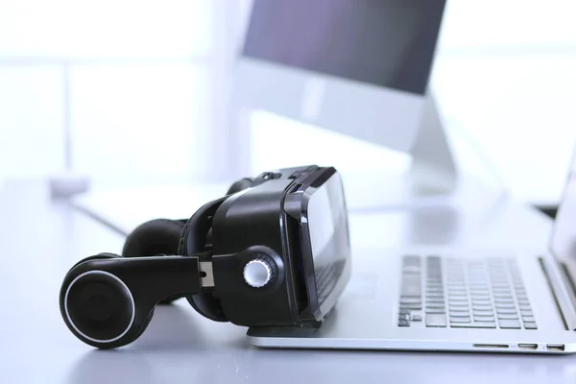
<question>how big is the virtual reality headset at [224, 260] lengthwise</question>
<answer>21.5 centimeters</answer>
<question>Give me the width of the headphone ear cup at [155, 241], please.</question>
<answer>6.4 centimeters</answer>
<question>how long is the laptop key at [473, 324]</question>
<answer>3.3 centimeters</answer>
